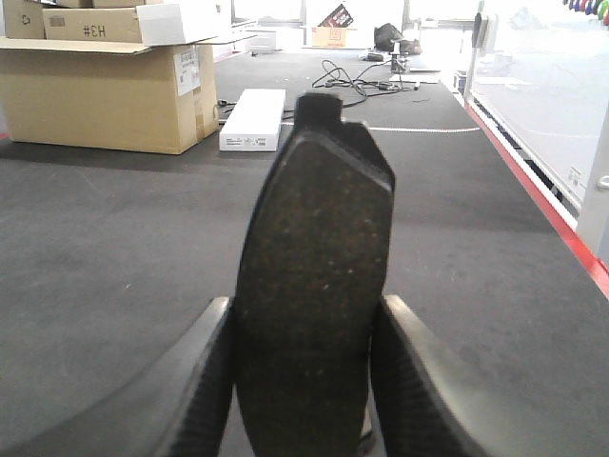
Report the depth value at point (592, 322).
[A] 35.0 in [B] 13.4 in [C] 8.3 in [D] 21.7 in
[D]
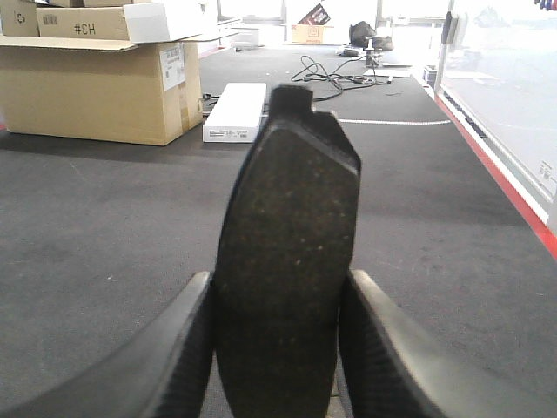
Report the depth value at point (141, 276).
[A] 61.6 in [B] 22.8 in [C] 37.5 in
[B]
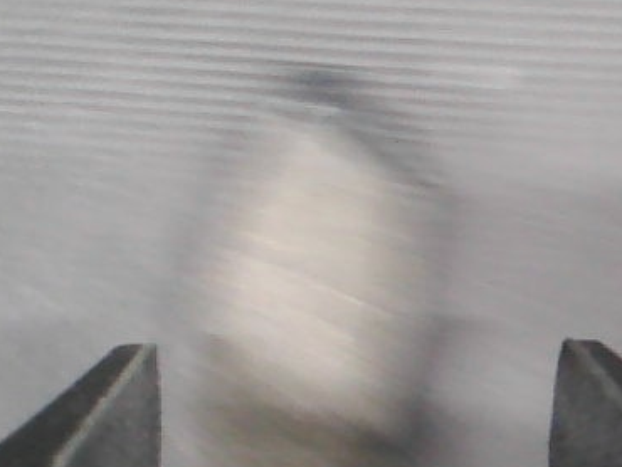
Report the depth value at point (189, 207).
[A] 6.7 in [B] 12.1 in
[A]
